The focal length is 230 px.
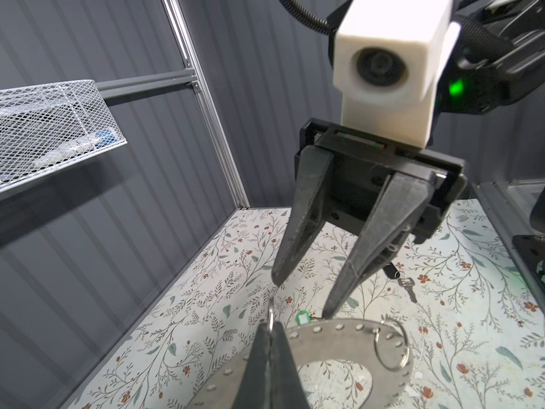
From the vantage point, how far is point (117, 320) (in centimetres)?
52.2

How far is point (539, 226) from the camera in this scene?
322 mm

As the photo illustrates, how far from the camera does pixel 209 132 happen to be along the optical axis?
0.810 m

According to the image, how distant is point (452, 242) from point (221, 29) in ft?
2.516

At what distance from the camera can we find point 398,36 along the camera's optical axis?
7.7 centimetres

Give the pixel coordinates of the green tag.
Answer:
(304, 317)

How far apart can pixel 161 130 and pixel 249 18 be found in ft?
1.208

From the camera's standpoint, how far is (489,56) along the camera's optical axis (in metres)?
0.170

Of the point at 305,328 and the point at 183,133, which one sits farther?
the point at 183,133

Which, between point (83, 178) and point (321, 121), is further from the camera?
point (83, 178)

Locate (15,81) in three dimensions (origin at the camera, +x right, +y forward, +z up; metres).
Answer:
(-0.439, 0.384, 0.195)

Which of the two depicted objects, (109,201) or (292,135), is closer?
(109,201)

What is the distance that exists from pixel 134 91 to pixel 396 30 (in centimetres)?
64.3

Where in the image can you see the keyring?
(349, 346)

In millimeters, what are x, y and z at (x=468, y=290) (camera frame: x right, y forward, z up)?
(320, 379, -132)

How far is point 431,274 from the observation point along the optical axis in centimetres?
42.3

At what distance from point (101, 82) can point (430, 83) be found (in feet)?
2.099

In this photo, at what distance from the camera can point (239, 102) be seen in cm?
74.5

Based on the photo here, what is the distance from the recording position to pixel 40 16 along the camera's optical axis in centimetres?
41.6
